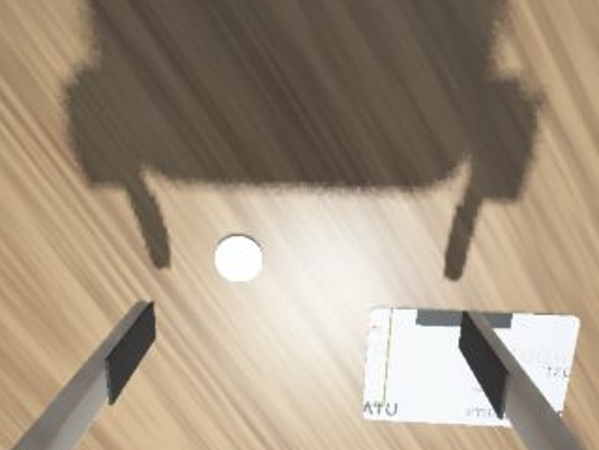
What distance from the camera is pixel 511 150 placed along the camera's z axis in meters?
0.18

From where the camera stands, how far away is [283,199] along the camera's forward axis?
0.19 m

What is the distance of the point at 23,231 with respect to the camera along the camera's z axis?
0.20 meters

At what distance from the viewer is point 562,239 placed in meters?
0.19

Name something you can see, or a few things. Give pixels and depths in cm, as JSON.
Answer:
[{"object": "coin", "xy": [238, 257], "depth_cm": 19.8}, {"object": "card", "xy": [437, 374], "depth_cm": 20.8}]

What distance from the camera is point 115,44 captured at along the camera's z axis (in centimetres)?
18.1

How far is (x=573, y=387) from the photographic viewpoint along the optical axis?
0.21m

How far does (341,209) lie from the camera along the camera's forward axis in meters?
0.19

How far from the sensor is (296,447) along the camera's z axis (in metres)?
0.22
